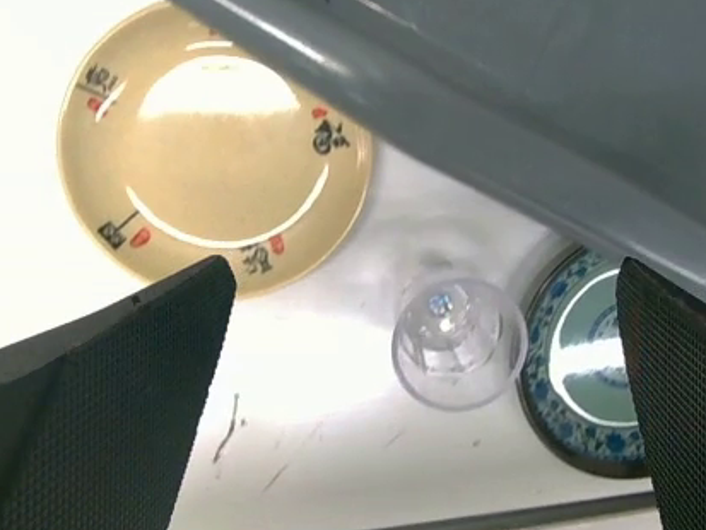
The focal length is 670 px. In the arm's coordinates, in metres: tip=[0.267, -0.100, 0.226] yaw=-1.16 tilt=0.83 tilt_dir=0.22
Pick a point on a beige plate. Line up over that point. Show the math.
Beige plate: at (214, 149)
Spot straight below the gripper: (360, 196)
Error right in the picture ≈ -0.073 m
Error up in the picture ≈ 0.024 m
Picture right, in the arm's axes = (cos(yaw), sin(yaw)) = (cos(-1.16), sin(-1.16)) = (0.399, -0.917)
Picture up, in the arm's axes = (-sin(yaw), cos(yaw)) = (0.917, 0.399)
Move = error right × picture right + error up × picture up = -0.073 × (0.399, -0.917) + 0.024 × (0.917, 0.399) = (-0.007, 0.077) m
Goal = tip + move = (0.267, -0.100) + (-0.007, 0.077) = (0.260, -0.023) m
Distance to move = √((-0.007)² + 0.077²) = 0.077 m
Lined up before the move (within 0.02 m)? 0.077 ≥ 0.02, so no
